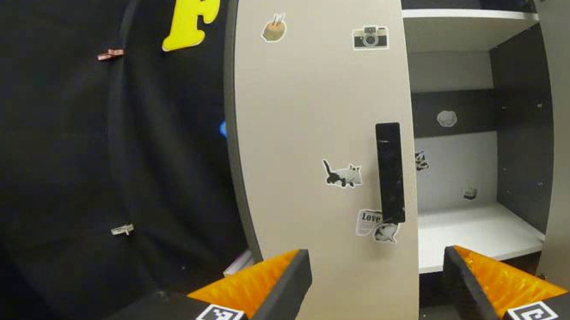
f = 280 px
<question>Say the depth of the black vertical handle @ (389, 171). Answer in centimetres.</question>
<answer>roughly 31.5 centimetres</answer>
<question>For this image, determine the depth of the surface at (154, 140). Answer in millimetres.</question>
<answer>roughly 900 millimetres</answer>
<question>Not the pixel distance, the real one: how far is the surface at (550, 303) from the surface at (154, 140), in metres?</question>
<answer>roughly 1.023 metres</answer>
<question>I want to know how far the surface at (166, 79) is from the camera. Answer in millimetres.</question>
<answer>roughly 858 millimetres</answer>
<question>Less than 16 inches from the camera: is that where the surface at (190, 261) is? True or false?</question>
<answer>false</answer>
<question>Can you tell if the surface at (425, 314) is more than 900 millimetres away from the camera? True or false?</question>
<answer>false</answer>
